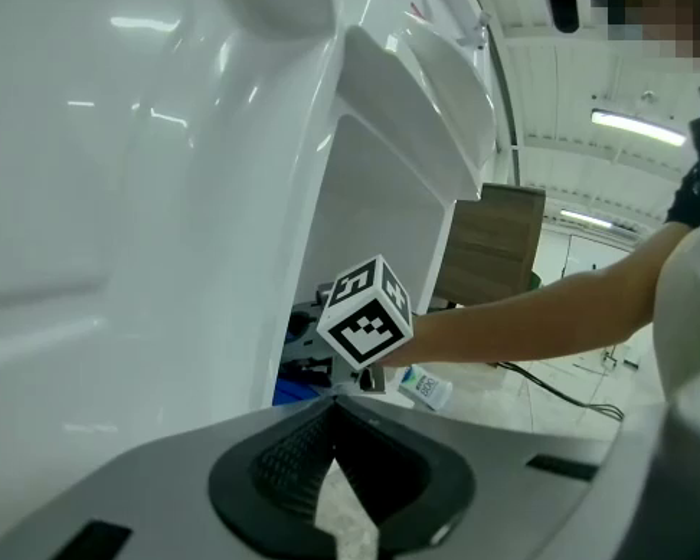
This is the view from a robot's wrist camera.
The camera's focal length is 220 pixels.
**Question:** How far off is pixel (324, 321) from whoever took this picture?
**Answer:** 18.0 centimetres

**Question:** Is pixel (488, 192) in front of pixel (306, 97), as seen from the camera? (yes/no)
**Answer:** no

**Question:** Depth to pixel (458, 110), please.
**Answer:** 17.4 centimetres

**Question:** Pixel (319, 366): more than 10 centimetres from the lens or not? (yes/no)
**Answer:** yes

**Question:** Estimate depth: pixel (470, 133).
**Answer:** 20.3 centimetres

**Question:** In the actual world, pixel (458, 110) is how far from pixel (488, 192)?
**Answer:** 89.4 centimetres

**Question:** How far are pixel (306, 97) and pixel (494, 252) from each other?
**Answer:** 97.6 centimetres

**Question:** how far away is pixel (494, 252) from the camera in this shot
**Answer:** 83.6 centimetres

